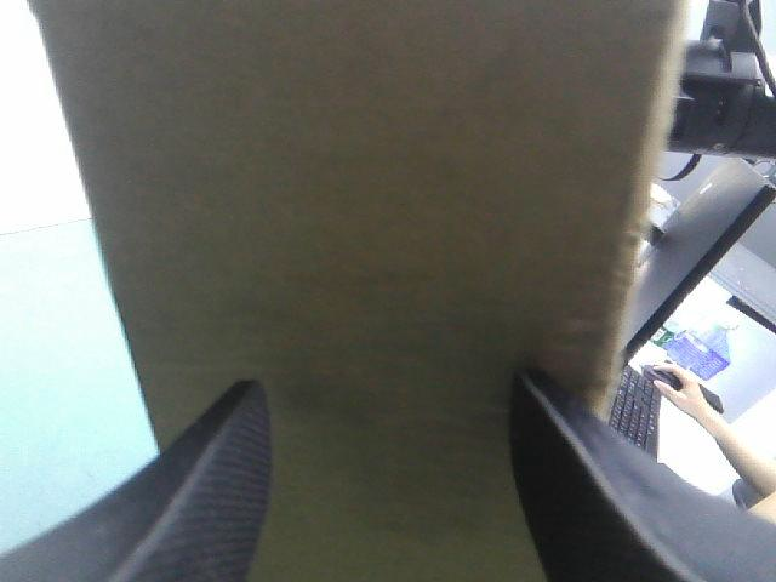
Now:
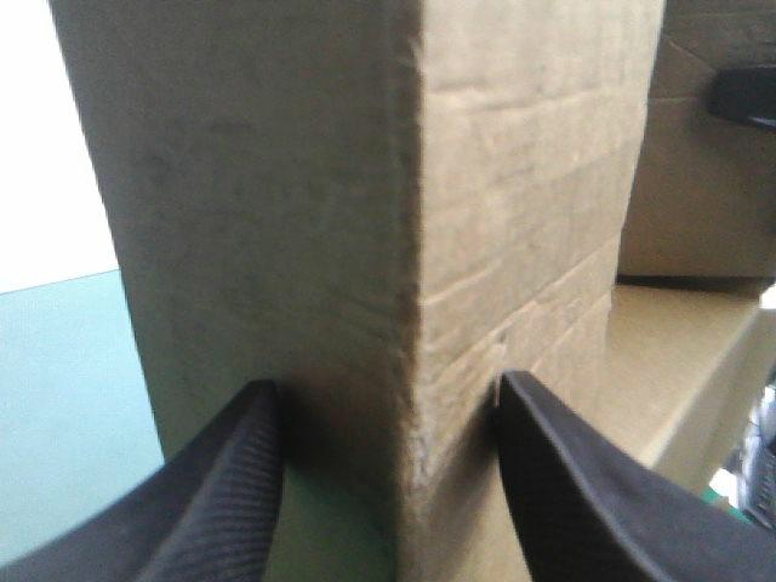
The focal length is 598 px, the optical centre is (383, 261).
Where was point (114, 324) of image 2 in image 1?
out of view
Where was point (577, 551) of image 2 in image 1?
on the gripper
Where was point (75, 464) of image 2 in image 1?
out of view
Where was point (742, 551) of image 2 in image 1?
on the gripper
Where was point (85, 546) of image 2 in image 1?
on the gripper
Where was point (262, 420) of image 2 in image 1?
on the gripper
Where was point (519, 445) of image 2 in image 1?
on the gripper
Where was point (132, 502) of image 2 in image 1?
on the gripper
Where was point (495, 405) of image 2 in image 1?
on the gripper
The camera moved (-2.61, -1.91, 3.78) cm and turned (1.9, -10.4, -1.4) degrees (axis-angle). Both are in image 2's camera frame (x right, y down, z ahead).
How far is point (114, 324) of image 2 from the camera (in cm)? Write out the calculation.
Same point in image 1: out of view, so can't triangulate
Estimated depth ≈ 55.1 cm
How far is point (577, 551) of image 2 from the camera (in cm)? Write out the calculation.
Same point in image 1: it moves with the camera, so can't triangulate
Estimated depth ≈ 7.7 cm
